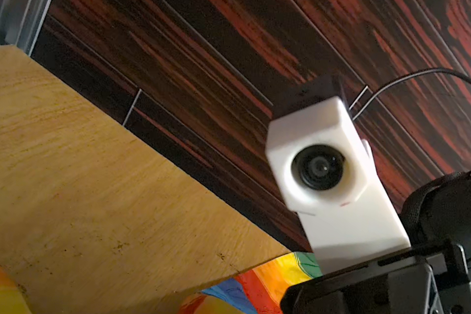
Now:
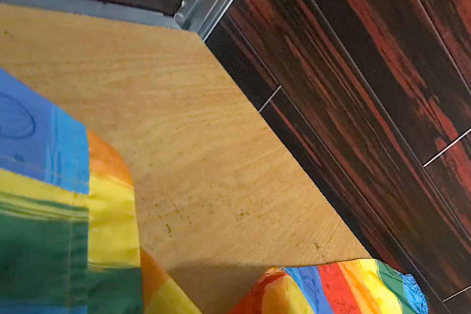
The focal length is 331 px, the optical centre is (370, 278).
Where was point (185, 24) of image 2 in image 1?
out of view
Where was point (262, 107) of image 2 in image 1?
[126, 117]
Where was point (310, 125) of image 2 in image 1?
[188, 126]
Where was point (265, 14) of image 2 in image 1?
[96, 9]
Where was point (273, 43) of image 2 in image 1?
[118, 42]
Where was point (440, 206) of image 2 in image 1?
hidden
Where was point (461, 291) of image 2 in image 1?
hidden
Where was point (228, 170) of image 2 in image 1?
[92, 201]
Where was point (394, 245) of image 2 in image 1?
hidden
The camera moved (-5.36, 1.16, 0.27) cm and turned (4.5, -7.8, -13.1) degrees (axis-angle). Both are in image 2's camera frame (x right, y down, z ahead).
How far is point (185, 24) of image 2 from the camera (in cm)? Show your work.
Match in image 1: out of view, so can't triangulate
Estimated depth: about 46.5 cm
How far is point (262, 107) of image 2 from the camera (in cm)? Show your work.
Match in image 1: (126, 117)
Lens distortion: small, but non-square pixels can throw off triangulation
Estimated depth: about 52.8 cm
